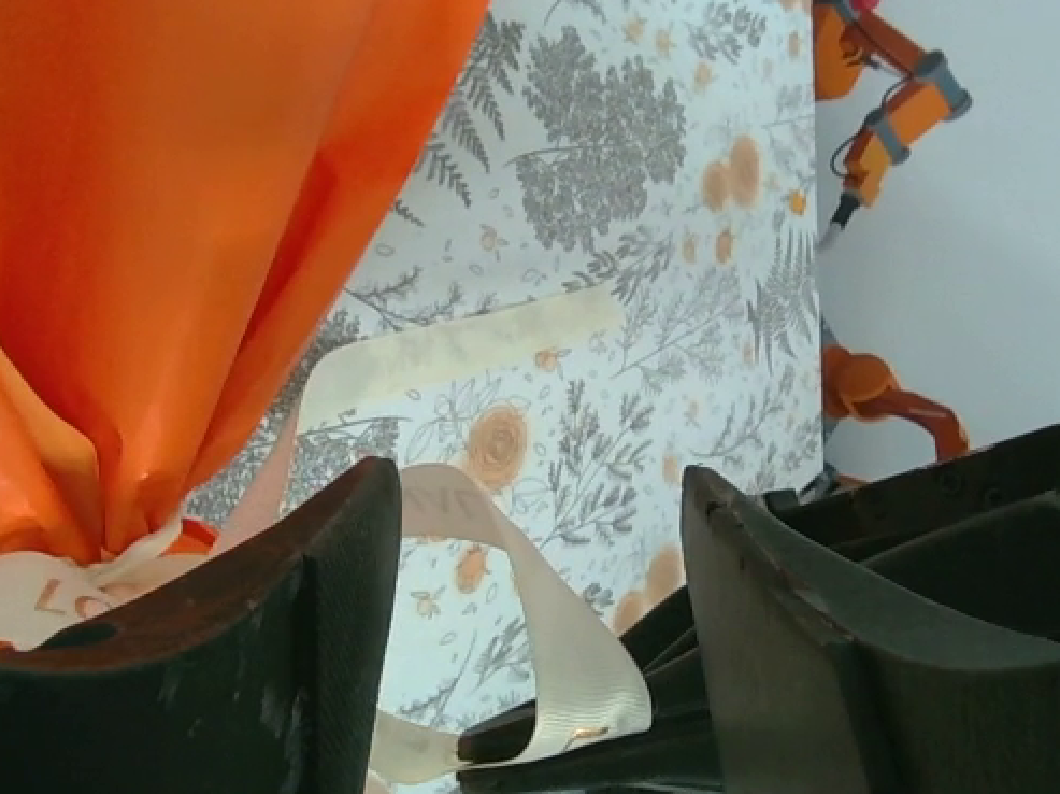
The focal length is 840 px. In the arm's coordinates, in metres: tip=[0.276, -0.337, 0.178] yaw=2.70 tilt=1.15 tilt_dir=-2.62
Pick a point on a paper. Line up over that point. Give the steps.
Paper: at (155, 136)
Going straight down, the gripper lands at: (203, 438)
Offset right in the picture ≈ -0.015 m
Offset up in the picture ≈ 0.075 m
Picture right, in the arm's axes = (cos(yaw), sin(yaw)) = (cos(2.70), sin(2.70)) = (-0.904, 0.427)
Picture up, in the arm's axes = (-sin(yaw), cos(yaw)) = (-0.427, -0.904)
Move = offset right × picture right + offset up × picture up = -0.015 × (-0.904, 0.427) + 0.075 × (-0.427, -0.904) = (-0.018, -0.074) m
Goal = tip + move = (0.276, -0.337) + (-0.018, -0.074) = (0.258, -0.411) m
Distance to move = √((-0.018)² + (-0.074)²) = 0.076 m
Lined up before the move (within 0.02 m)? 0.076 ≥ 0.02, so no
